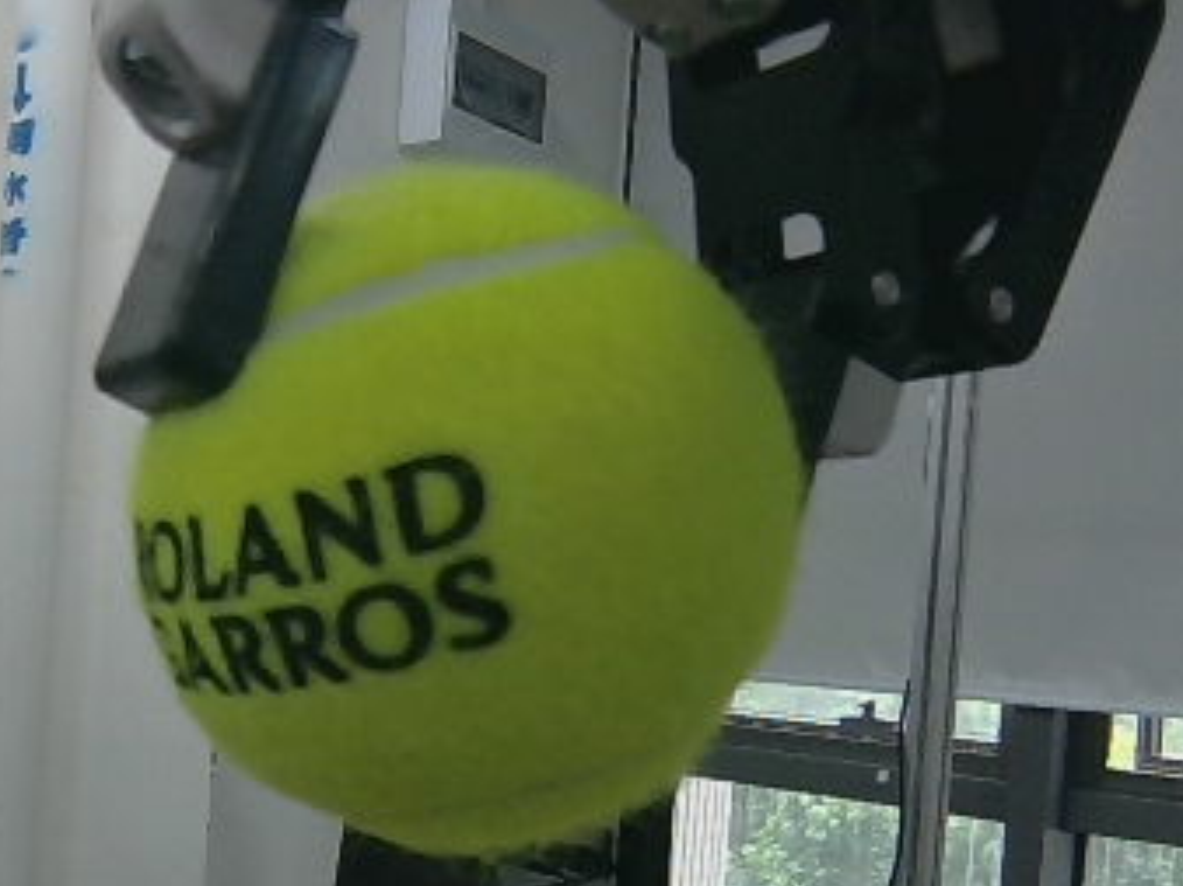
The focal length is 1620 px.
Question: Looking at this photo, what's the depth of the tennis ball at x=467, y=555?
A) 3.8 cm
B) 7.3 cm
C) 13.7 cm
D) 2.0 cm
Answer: C)

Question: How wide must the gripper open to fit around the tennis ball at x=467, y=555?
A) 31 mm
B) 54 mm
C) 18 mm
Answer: B)

